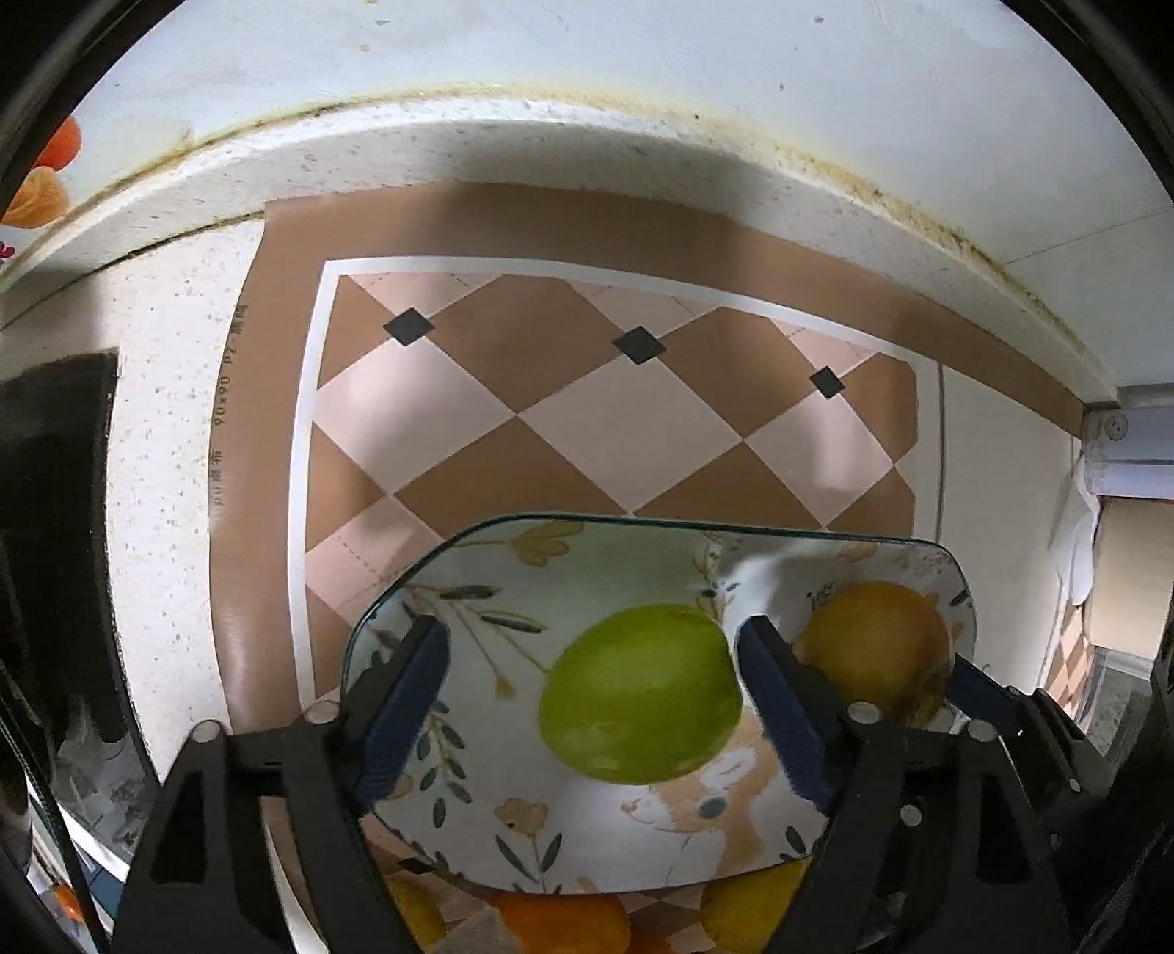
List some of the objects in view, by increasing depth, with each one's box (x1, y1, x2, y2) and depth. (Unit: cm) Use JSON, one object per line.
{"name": "green fruit", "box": [539, 605, 742, 784], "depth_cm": 10.1}
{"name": "yellow fruit", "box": [795, 582, 953, 724], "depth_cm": 11.1}
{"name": "white floral tray", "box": [343, 517, 975, 893], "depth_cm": 14.2}
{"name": "brown checkered mat", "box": [305, 272, 917, 954], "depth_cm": 14.5}

